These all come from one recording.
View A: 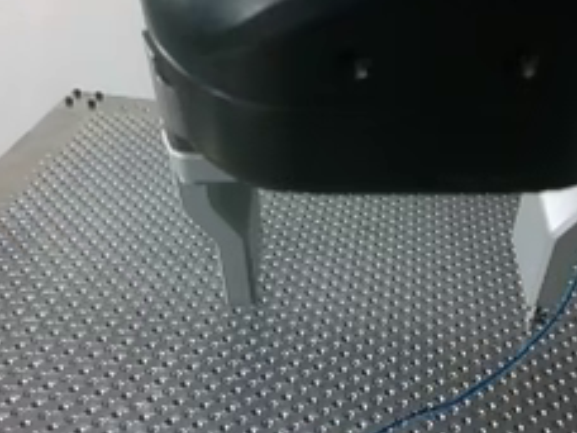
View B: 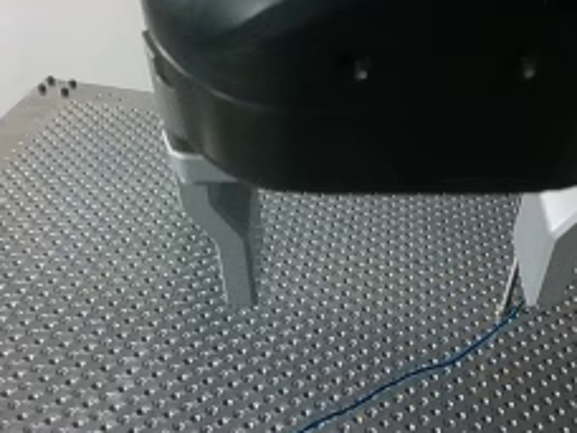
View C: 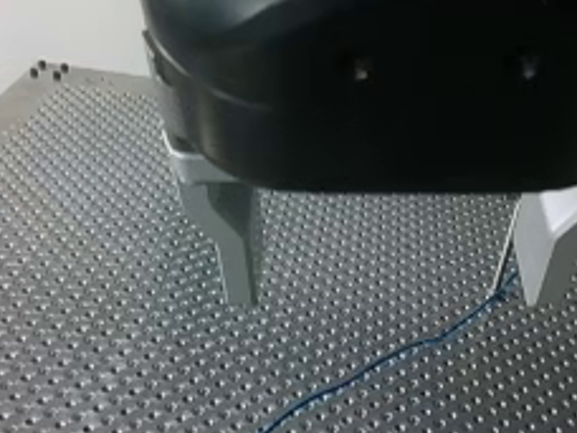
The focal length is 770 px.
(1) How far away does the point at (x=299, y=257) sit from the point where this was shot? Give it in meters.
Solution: 0.74
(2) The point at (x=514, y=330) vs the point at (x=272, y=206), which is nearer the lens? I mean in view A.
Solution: point at (x=514, y=330)
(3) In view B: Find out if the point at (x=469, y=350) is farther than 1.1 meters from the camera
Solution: No.
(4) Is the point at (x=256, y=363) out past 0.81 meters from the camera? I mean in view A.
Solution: No.
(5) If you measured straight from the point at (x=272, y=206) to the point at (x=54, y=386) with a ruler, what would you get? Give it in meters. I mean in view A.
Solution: 0.33
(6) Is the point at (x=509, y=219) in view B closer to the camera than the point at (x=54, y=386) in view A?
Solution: No.
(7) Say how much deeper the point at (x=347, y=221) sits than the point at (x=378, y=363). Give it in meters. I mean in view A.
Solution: 0.20
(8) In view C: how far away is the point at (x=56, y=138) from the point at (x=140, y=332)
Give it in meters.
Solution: 0.36
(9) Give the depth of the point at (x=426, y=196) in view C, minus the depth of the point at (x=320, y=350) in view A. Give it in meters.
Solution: 0.24
